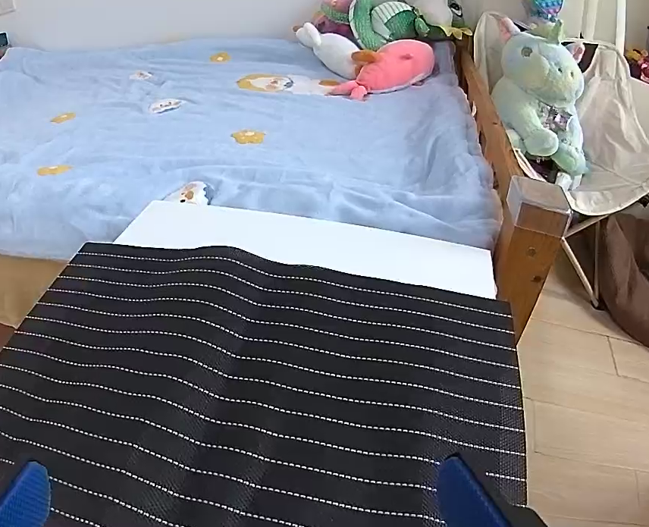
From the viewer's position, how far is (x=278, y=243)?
1.525 feet

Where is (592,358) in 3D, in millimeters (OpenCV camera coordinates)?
(683, 205, 1019)

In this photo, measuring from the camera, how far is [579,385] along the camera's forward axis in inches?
37.39

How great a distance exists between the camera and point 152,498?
0.798 ft

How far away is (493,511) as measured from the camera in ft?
0.27

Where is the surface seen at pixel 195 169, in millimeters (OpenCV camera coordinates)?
(-200, -154, 716)

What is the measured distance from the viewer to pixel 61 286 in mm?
406

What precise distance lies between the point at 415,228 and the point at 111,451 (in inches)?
15.89

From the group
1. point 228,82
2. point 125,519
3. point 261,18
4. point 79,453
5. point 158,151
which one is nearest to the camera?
point 125,519

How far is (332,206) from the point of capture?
1.938ft

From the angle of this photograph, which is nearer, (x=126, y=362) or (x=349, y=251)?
(x=126, y=362)

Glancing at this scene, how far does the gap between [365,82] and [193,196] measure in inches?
26.23

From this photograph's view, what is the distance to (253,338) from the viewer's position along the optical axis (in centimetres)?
36.0

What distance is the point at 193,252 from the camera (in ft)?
1.45

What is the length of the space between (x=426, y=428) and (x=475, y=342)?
0.10 meters

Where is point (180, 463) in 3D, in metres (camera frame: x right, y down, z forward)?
(-0.089, 0.127, 0.266)

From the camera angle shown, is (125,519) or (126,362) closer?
(125,519)

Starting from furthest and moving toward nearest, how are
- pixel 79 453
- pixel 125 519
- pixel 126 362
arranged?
pixel 126 362, pixel 79 453, pixel 125 519

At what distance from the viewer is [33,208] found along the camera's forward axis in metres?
0.65

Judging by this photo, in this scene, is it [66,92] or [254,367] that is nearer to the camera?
[254,367]

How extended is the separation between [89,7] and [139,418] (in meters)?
1.85

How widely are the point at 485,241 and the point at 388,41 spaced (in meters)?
0.95

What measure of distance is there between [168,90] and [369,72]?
521 mm
